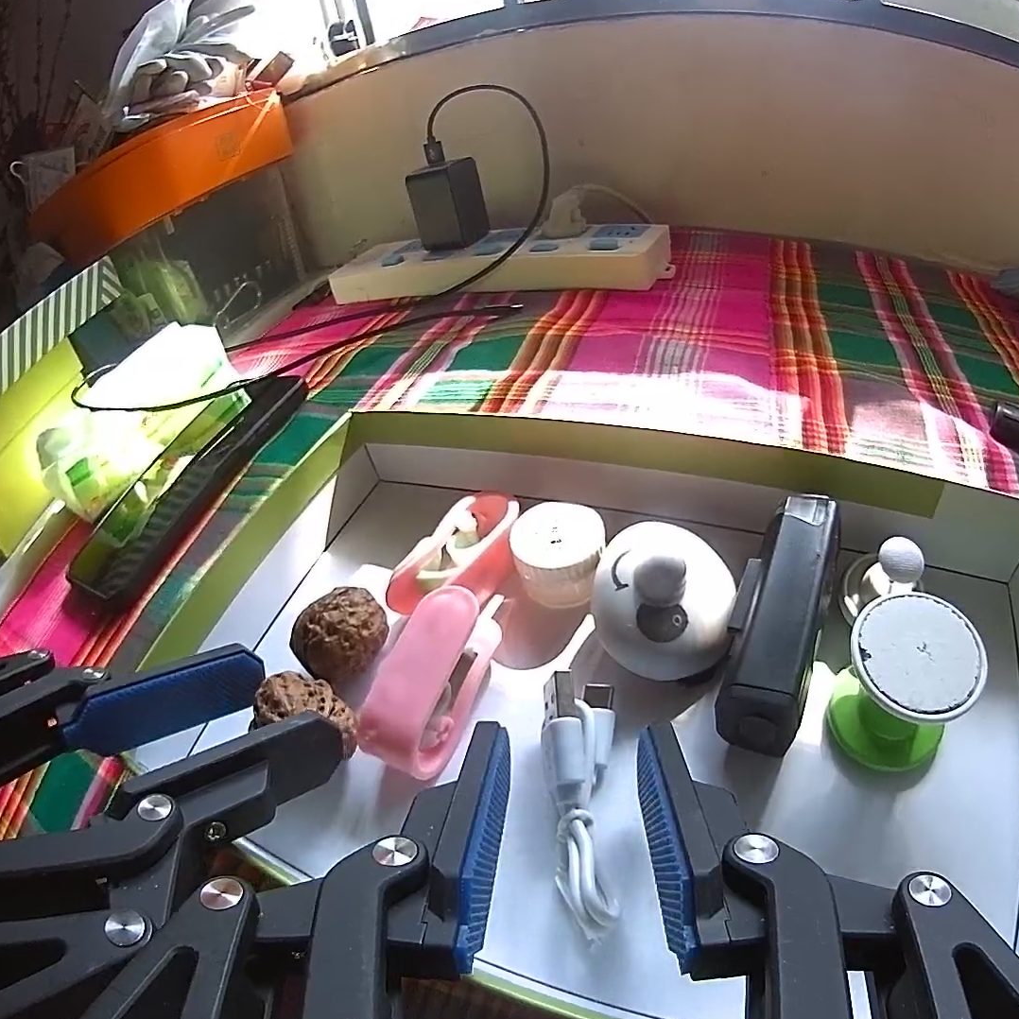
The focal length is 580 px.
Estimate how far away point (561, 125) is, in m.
0.357
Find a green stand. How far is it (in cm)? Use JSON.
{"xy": [884, 742], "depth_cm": 12.5}
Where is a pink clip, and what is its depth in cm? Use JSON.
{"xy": [406, 729], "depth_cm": 12.9}
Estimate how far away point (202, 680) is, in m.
0.127
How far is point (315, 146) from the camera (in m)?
0.400
